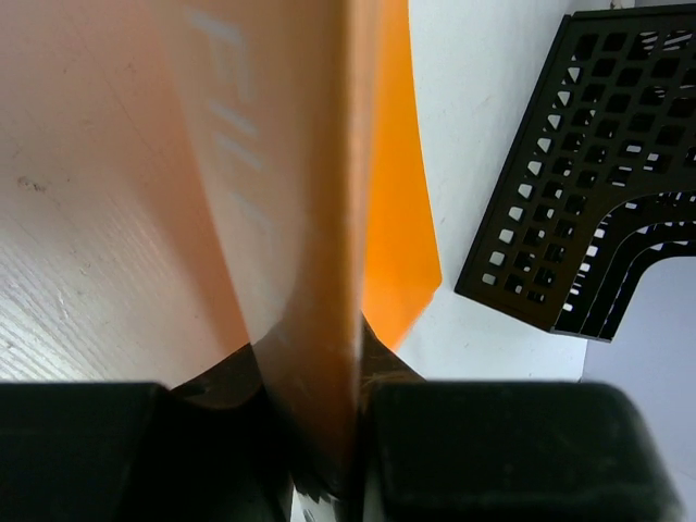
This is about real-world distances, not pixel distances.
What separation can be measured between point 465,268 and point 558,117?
0.149 m

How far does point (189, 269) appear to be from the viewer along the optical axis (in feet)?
0.662

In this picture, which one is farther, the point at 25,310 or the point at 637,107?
the point at 637,107

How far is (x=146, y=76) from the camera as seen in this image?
16.2 centimetres

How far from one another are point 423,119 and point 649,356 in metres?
0.714

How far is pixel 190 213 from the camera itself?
0.632ft

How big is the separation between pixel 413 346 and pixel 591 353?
2.124ft

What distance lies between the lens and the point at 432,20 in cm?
25.6

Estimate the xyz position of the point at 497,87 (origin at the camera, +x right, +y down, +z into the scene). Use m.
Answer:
(0.122, -0.137, 0.326)

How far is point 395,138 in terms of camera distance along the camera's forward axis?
26.1 centimetres

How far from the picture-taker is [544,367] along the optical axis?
664mm

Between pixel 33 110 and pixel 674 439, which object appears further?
pixel 674 439

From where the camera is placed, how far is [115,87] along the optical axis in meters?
0.157

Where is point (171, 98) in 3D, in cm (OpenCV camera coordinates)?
(-6.8, -6.7, 17.1)

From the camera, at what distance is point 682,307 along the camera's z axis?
0.637m

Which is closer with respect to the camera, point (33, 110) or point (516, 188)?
point (33, 110)

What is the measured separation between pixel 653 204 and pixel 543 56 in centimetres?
16.8

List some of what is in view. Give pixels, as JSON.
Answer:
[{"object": "folder", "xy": [283, 163]}]
